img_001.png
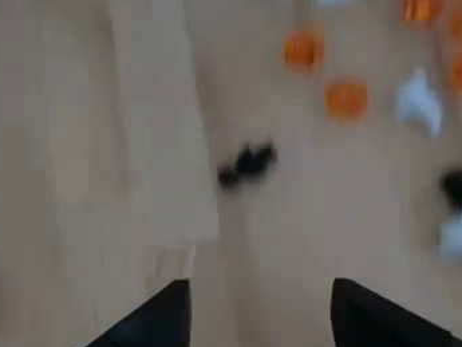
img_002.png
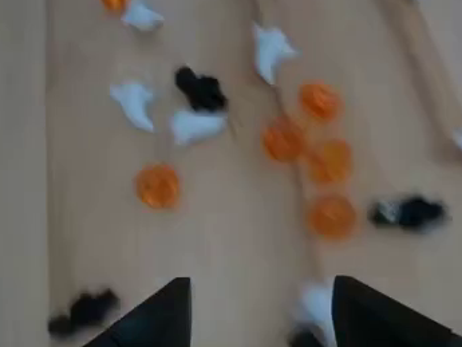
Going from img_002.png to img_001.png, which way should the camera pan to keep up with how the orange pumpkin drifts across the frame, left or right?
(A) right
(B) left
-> (A) right
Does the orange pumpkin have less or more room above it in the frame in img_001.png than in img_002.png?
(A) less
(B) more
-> (A) less
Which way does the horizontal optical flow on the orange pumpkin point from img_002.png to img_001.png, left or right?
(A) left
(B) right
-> (B) right
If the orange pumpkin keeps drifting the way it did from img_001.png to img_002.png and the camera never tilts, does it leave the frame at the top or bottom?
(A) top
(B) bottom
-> (B) bottom
